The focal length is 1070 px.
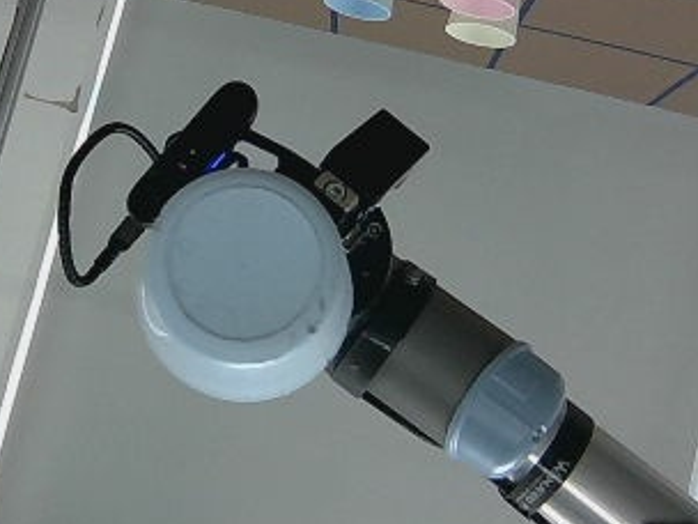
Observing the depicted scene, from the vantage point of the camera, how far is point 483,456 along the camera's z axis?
603mm

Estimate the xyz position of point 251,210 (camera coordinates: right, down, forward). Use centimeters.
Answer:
(-4.0, -2.1, 43.3)

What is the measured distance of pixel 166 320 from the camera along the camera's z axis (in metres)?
0.429

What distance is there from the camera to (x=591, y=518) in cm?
67.1

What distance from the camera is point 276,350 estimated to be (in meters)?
0.428

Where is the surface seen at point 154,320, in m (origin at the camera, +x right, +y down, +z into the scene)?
(-0.079, 0.024, 0.432)

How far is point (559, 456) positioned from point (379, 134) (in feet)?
0.865

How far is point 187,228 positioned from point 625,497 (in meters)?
0.369

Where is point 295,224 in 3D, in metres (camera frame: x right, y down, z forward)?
(-0.022, -0.015, 0.433)

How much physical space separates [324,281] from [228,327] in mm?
43

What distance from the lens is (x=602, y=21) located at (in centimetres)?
115.6

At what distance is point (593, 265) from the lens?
2686 mm

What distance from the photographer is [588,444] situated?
0.680 m

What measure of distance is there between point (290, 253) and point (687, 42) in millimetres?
854

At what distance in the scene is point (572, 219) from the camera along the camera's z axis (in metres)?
2.673

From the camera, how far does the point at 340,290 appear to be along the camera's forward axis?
43.9 cm

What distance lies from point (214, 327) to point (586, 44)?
3.043ft

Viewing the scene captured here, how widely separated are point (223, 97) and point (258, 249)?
0.135 meters
